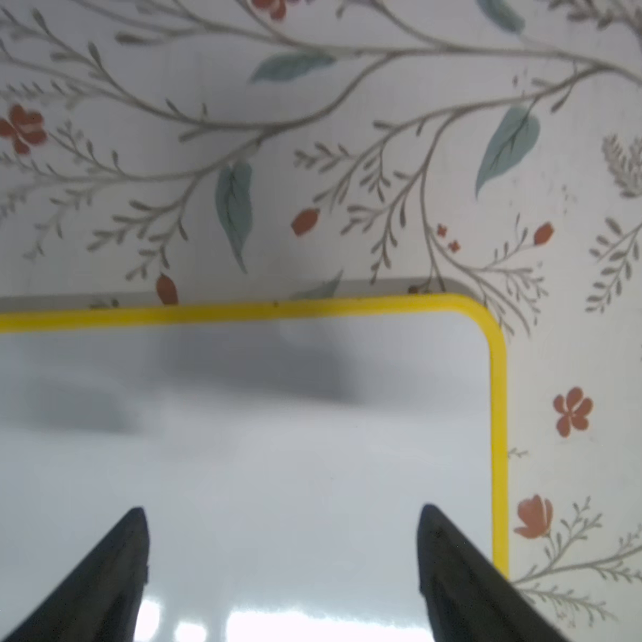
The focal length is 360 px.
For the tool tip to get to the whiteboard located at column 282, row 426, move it 0.1 centimetres to the right, 0.0 centimetres up and 3.5 centimetres forward.
